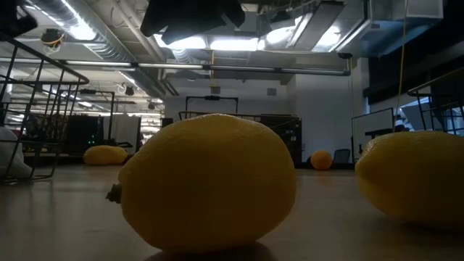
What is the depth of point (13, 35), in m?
0.33
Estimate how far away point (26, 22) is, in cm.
32.9
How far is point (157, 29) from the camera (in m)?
0.25
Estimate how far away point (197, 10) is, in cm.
27.9
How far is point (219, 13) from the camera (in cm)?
29.5
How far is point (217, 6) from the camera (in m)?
0.28
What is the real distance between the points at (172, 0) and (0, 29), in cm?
28.3
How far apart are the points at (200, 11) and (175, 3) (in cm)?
6.2
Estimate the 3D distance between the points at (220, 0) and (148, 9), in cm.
8.9
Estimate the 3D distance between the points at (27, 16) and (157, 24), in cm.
21.7
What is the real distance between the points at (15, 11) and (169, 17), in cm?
25.2
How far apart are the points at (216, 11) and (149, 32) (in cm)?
8.9
